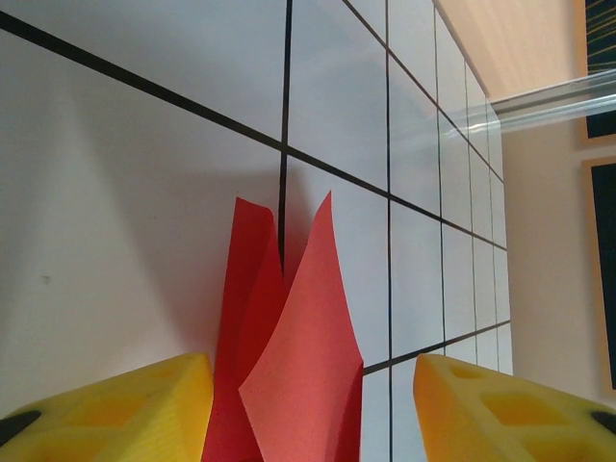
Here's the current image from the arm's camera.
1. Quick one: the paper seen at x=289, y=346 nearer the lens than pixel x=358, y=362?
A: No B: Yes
B
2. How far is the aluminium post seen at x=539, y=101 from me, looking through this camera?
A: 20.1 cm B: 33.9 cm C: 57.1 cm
C
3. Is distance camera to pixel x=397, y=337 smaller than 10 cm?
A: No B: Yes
A
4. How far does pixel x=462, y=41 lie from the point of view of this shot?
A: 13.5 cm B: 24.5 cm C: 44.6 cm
C
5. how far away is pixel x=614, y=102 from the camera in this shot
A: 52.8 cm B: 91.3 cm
A
